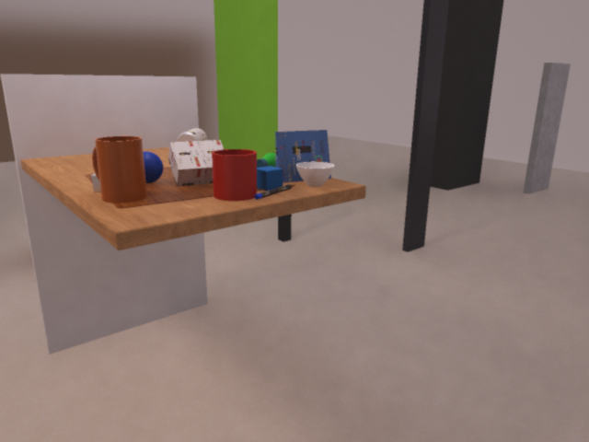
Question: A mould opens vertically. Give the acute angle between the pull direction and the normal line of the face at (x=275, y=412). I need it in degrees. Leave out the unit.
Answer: 0

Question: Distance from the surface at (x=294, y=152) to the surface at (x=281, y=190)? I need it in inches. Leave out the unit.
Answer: 5

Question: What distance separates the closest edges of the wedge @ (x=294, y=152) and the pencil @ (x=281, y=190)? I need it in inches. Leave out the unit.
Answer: 2

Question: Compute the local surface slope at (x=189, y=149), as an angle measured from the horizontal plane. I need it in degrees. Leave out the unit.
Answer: 35

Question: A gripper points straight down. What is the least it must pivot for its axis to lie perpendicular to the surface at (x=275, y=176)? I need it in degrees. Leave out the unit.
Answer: 90

